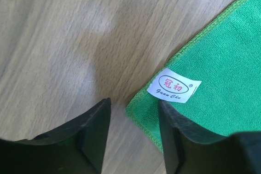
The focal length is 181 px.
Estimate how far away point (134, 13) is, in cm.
13.2
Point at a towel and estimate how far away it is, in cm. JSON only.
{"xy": [241, 71], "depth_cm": 15.2}
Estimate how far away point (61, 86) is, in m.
0.148
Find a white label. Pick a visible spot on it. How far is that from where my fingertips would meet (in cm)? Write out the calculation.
Where the fingertips would meet: at (134, 102), depth ~ 14.9 cm
White label: at (174, 85), depth ~ 14.9 cm
Ahead = object depth - fingertip depth = 14.9 - 14.9 = 0.0 cm
Right of the fingertips ~ 3.3 cm
Down from the fingertips ~ -1.4 cm
Distance = sqrt(ahead**2 + right**2 + down**2) = sqrt(0.0**2 + 3.3**2 + (-1.4)**2) = 3.6 cm
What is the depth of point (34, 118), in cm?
15.6
